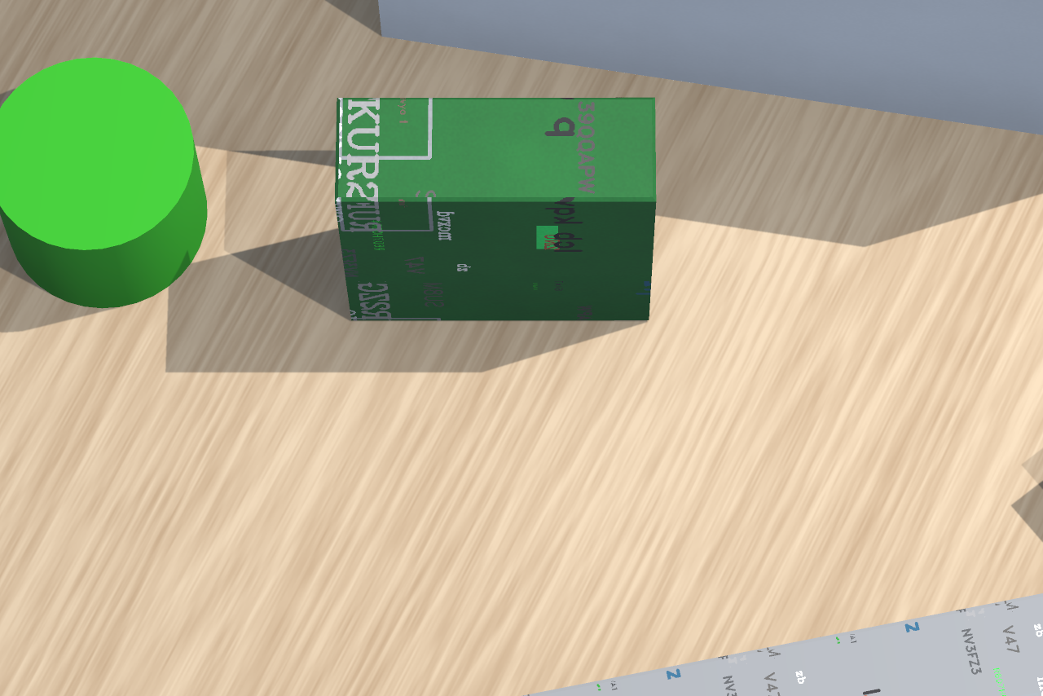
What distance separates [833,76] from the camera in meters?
0.982

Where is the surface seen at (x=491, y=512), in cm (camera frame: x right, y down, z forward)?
(-0.7, 4.0, 96.2)

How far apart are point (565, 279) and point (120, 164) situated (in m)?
0.110

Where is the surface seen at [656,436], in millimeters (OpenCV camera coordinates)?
(33, 21, 968)

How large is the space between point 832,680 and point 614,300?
110mm

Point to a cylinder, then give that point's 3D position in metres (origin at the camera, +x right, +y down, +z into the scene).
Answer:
(99, 182), at (-0.100, -0.039, 0.950)

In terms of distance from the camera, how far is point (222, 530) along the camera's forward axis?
0.961 metres

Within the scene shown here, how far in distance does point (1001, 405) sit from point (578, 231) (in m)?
0.121

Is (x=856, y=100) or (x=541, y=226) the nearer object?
(x=541, y=226)

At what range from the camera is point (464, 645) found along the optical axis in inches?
37.42

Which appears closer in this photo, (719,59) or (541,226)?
(541,226)

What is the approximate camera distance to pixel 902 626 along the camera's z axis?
0.923 m

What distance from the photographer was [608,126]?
910 mm

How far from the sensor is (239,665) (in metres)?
0.949

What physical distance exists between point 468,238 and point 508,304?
0.146 feet

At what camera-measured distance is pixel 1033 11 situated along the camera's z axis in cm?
92.9

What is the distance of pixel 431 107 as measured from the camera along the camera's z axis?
91.2 cm
